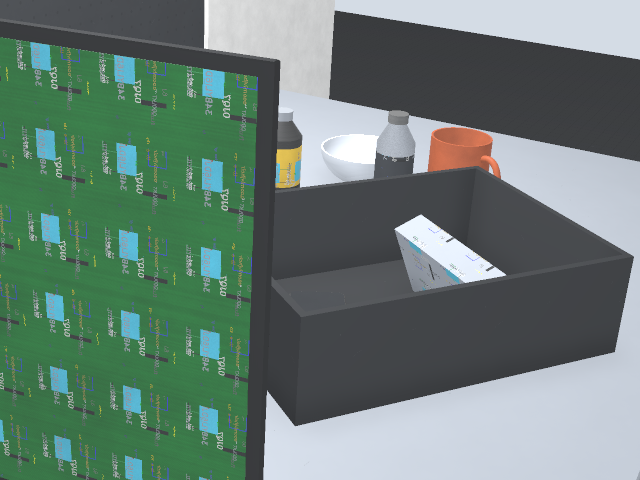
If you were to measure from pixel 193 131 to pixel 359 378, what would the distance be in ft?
1.607

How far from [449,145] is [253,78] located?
95.0 centimetres

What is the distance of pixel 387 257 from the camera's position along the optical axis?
132.1 cm

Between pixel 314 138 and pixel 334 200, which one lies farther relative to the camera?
pixel 314 138

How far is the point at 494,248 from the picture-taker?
1316mm

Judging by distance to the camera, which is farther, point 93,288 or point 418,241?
point 418,241

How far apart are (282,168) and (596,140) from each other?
110.00 inches

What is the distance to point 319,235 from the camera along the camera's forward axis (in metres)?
1.260

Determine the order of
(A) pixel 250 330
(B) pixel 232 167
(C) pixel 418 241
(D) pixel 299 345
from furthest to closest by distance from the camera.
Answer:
1. (C) pixel 418 241
2. (D) pixel 299 345
3. (A) pixel 250 330
4. (B) pixel 232 167

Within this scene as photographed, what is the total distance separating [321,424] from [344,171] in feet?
2.070

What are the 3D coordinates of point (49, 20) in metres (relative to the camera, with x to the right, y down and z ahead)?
(-0.455, -0.369, 1.696)

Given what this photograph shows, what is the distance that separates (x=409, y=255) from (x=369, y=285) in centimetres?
8.3

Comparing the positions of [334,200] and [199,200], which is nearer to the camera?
[199,200]

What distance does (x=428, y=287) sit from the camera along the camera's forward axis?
1.193m

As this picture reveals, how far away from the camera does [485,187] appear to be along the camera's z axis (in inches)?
51.80

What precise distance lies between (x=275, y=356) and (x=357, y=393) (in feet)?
0.291

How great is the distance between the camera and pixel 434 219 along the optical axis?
1332 millimetres

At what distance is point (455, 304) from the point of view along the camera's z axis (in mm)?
1007

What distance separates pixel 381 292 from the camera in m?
1.242

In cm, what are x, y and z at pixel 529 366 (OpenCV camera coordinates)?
(22.7, 13.7, 109.1)

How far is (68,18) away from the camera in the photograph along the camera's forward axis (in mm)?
1736

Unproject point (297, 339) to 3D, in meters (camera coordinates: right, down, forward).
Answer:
(-0.021, 0.093, 0.942)

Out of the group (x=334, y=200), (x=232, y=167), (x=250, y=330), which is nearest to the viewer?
(x=232, y=167)
